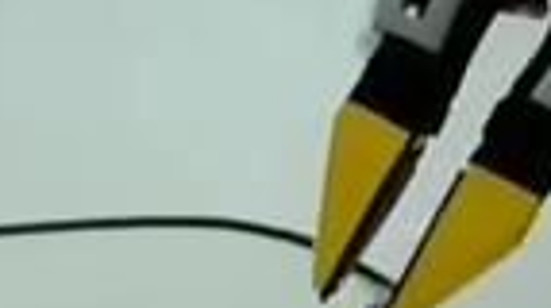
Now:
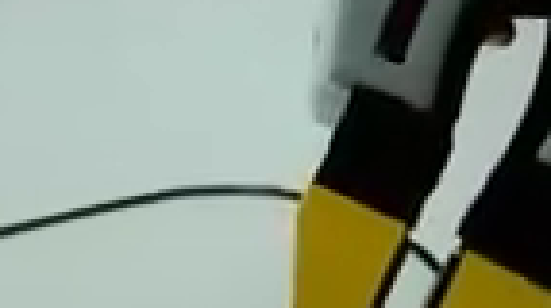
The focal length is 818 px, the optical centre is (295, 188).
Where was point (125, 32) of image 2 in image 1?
[139, 20]
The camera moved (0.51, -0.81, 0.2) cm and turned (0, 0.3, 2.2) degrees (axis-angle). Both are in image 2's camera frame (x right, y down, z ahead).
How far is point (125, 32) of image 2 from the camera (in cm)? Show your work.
Match in image 1: (139, 20)
Lens distortion: small
Corrected for the turn = (139, 20) rotated by (0, -0.3, -2.2) degrees = (128, 26)
Parallax in y = 26 - 32 = -6 px, too small to triangulate
Depth by eye: about 107.1 cm
